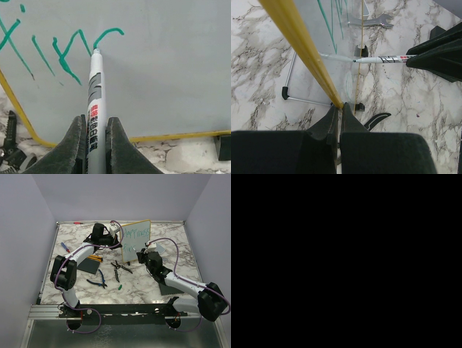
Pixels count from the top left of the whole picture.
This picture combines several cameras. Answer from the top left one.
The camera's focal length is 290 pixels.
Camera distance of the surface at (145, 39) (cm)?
19.8
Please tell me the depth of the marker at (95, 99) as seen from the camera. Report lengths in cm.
15.8
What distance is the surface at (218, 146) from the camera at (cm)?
27.6
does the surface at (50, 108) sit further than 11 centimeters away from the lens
Yes
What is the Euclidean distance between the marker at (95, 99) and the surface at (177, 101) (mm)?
103
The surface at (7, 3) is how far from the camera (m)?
0.181
